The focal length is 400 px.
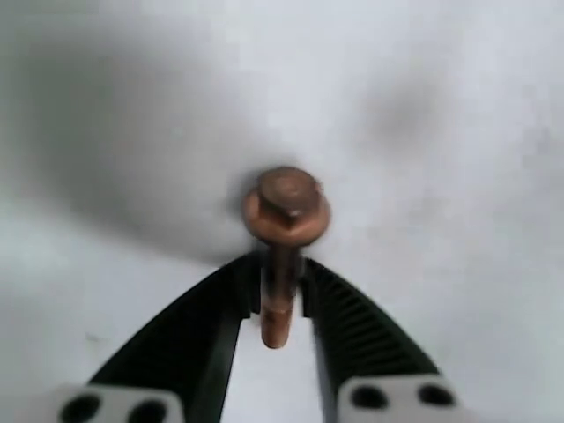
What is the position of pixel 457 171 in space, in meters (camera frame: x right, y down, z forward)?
(0.045, -0.010, 0.102)

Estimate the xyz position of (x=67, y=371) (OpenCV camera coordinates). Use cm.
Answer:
(-9.7, 7.2, 18.0)

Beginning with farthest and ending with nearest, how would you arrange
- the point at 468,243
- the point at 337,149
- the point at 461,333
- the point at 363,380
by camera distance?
the point at 461,333 → the point at 468,243 → the point at 337,149 → the point at 363,380

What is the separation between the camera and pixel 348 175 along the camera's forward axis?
10.5cm

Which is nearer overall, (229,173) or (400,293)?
(229,173)

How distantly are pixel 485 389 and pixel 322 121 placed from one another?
0.154 metres

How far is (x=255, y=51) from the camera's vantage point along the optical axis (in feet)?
0.270

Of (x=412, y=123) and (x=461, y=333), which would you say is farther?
(x=461, y=333)

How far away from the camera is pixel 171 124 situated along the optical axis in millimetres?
94

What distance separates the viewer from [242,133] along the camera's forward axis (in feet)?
0.313

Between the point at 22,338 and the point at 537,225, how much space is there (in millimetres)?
192

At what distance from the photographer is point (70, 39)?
0.270ft

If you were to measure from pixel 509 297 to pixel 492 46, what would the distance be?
90 mm

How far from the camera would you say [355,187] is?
4.22 inches

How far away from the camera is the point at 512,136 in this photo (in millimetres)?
95

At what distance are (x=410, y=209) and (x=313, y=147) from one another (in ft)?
0.113

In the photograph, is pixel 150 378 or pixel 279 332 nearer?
pixel 150 378

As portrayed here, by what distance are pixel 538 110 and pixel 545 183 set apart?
23mm

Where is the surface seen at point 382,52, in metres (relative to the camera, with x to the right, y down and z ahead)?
(0.020, -0.032, 0.081)

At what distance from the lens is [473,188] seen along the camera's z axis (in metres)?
0.106

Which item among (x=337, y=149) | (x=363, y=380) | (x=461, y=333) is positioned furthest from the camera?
(x=461, y=333)

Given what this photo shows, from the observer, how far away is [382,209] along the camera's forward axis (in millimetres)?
112
